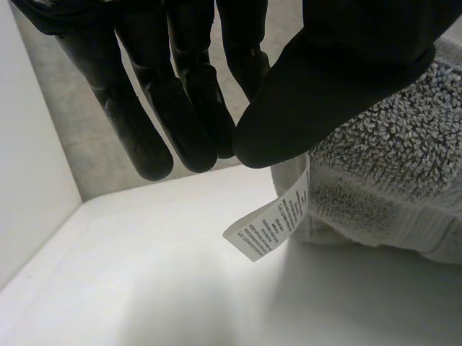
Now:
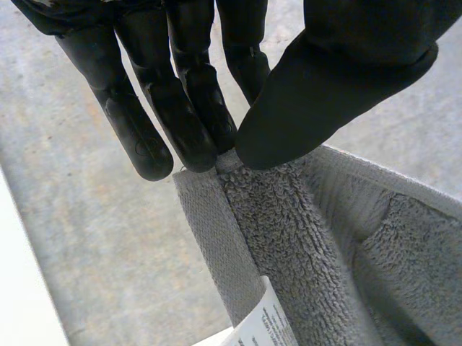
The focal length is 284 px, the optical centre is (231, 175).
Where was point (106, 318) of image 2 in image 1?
[99, 137]
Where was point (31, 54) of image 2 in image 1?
out of view
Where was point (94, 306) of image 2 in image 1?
[88, 124]
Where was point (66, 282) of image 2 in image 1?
[61, 95]
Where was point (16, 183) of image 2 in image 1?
out of view
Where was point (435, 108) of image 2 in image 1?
out of view
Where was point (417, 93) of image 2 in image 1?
out of view
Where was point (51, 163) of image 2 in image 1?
out of view
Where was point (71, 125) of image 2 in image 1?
out of view
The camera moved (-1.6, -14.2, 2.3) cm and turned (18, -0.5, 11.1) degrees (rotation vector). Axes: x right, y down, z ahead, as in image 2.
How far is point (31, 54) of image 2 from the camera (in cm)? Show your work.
In image 1: out of view, so can't triangulate
Depth by eye ≈ 64.0 cm
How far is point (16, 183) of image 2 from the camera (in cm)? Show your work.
In image 1: out of view, so can't triangulate
Depth by eye ≈ 61.7 cm
